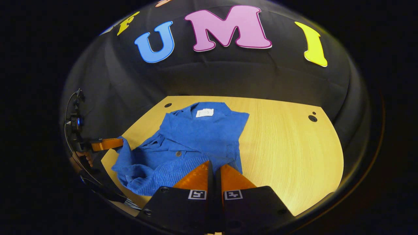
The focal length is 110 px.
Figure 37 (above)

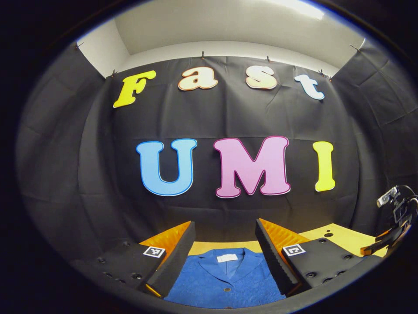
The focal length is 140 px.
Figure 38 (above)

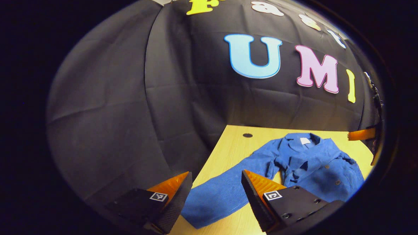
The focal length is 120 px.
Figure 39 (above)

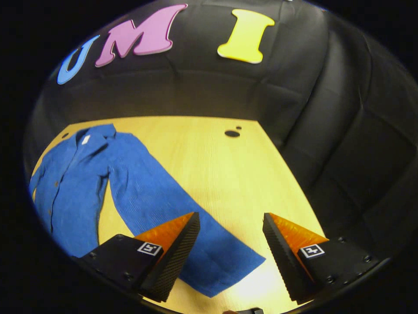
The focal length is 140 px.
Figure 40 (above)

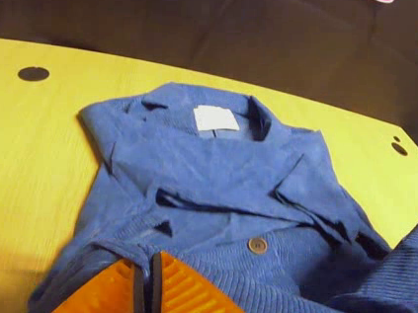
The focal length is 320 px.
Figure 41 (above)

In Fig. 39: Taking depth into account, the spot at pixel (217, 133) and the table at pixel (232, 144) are 29.3cm apart.
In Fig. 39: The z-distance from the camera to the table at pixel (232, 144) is 47.8cm.
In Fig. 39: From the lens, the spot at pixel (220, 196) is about 22.0cm away.
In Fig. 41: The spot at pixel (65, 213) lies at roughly 29.5cm from the camera.
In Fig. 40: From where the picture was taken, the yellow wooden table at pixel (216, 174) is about 31.1cm away.
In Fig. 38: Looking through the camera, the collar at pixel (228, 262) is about 40.1cm away.
